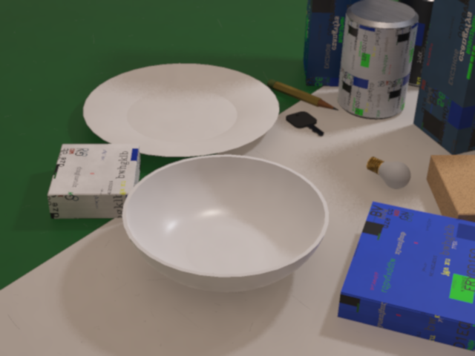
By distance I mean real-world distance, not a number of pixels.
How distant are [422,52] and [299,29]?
0.218 m

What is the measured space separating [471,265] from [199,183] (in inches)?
9.28

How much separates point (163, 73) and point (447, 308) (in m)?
0.460

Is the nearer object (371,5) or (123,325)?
(123,325)

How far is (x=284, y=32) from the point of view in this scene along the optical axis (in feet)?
3.318

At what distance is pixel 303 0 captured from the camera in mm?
1112

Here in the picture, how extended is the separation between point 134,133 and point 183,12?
0.351 meters

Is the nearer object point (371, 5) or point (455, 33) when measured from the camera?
point (455, 33)

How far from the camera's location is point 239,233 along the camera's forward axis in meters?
0.637

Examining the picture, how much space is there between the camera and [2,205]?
672mm

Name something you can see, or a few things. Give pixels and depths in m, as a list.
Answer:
- pencil (299, 94): 0.842 m
- plate (181, 110): 0.815 m

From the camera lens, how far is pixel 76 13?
1.052 metres

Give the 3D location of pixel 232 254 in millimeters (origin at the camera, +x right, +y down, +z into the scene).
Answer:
(-4, 62, 614)

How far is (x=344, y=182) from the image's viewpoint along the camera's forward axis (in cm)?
71.1

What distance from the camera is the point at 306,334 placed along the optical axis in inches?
21.50

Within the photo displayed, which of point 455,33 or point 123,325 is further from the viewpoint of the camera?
point 455,33

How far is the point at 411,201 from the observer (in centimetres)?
68.8

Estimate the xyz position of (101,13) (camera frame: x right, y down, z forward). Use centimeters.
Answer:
(-19.0, -22.9, 105.4)
